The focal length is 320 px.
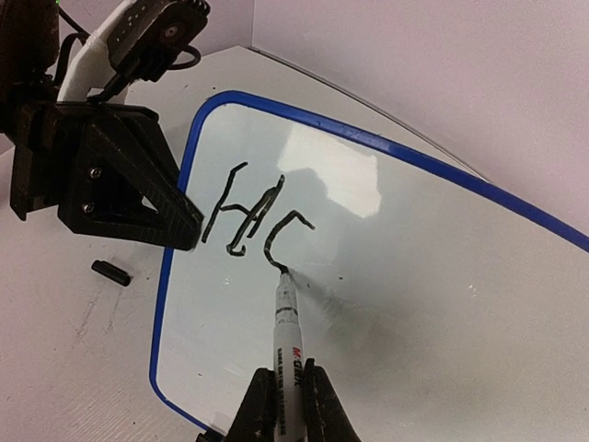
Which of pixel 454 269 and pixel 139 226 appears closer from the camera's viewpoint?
pixel 454 269

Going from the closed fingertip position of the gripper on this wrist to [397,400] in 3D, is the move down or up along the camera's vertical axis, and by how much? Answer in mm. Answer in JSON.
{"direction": "down", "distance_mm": 40}

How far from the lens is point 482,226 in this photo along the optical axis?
0.112 m

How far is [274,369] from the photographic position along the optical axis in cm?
9.3

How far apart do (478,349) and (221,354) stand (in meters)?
0.135

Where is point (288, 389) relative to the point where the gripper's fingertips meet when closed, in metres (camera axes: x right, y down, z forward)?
(-0.002, -0.002, -0.010)

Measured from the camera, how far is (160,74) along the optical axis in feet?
0.510

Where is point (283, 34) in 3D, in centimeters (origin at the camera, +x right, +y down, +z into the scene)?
(-0.9, -39.5, 59.4)

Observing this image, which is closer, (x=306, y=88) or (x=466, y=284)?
(x=466, y=284)

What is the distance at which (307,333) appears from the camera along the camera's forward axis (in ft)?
0.481

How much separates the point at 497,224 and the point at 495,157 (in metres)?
0.423

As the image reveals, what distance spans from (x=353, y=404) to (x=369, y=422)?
0.052ft

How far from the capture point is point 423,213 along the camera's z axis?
0.119 meters

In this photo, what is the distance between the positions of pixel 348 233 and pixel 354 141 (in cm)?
3.8

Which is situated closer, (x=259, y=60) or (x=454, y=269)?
(x=454, y=269)

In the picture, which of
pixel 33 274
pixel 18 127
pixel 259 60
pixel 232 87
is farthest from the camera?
pixel 259 60

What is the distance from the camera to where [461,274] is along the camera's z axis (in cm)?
11.8

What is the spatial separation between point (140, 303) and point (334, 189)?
0.218 metres

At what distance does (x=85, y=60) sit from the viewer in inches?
5.14

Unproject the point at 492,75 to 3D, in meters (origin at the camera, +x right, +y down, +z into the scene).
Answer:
(0.300, -0.213, 0.366)

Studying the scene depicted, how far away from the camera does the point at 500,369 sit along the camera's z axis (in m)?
0.118

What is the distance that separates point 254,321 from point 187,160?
0.287 ft

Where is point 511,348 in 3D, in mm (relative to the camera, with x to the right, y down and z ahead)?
(104, 60, 115)

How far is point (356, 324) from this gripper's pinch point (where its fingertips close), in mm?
53

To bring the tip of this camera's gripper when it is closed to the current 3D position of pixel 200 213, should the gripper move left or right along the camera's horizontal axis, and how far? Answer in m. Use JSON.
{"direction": "left", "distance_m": 0.046}

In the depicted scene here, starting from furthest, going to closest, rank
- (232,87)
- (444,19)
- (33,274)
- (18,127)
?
(232,87) > (444,19) > (33,274) > (18,127)

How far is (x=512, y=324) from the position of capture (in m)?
0.113
